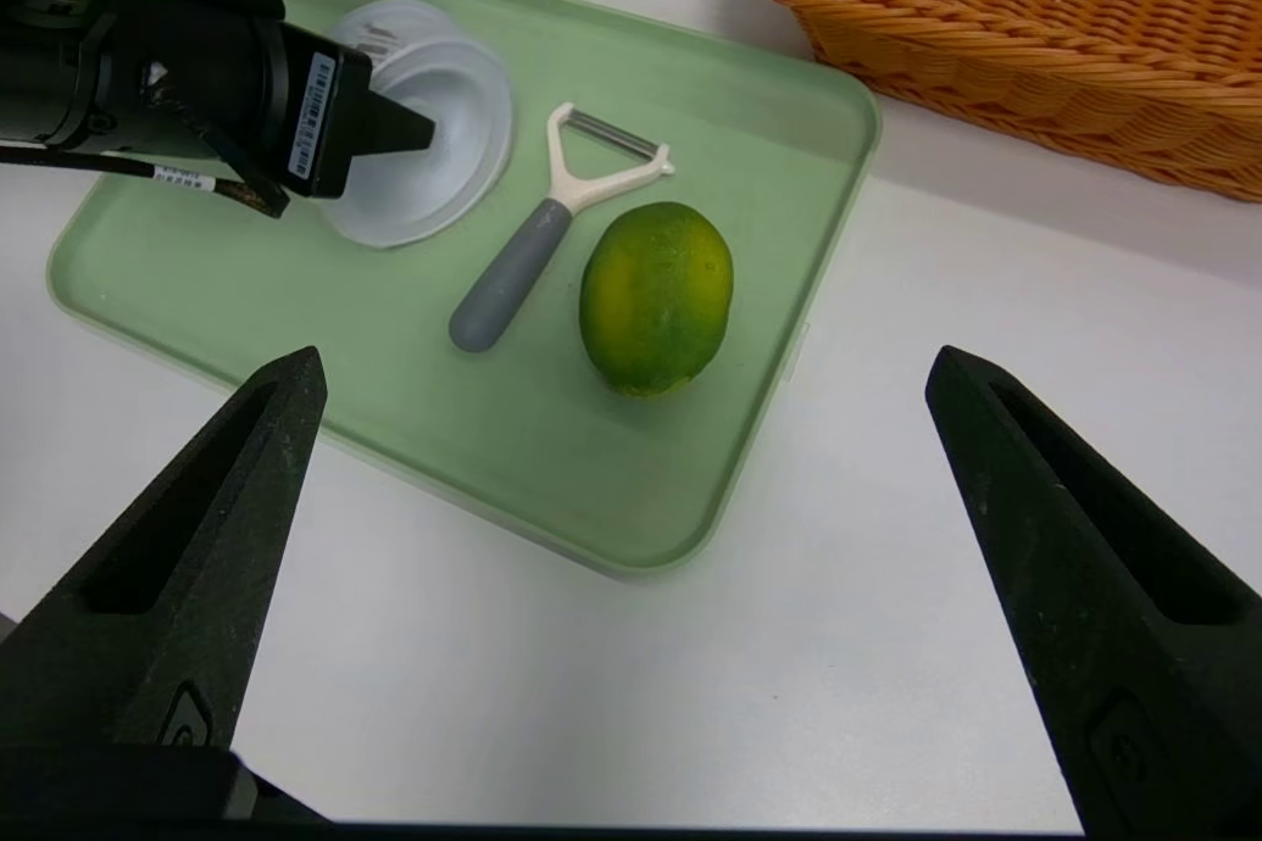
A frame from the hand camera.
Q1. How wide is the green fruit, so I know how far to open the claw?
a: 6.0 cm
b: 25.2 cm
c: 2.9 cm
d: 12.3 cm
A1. a

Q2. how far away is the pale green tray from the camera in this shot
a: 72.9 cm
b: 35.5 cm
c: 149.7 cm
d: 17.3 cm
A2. b

